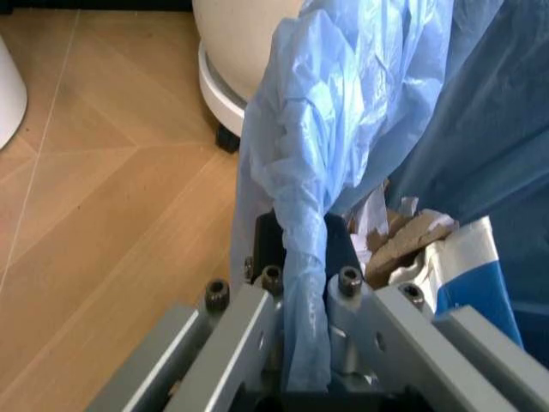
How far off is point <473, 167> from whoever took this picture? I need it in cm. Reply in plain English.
Along the camera's viewing axis, point <473, 167> is 19.0cm out.
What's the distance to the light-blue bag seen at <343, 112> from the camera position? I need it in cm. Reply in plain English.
Measured from the camera, the light-blue bag seen at <343, 112> is 9.7cm away.
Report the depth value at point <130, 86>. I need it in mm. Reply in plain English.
Looking through the camera, point <130, 86> is about 716mm away.
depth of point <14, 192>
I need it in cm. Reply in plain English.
Looking through the camera, point <14, 192> is about 54.7cm away.
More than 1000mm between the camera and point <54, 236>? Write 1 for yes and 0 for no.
0
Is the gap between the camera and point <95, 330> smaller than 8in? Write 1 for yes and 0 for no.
0
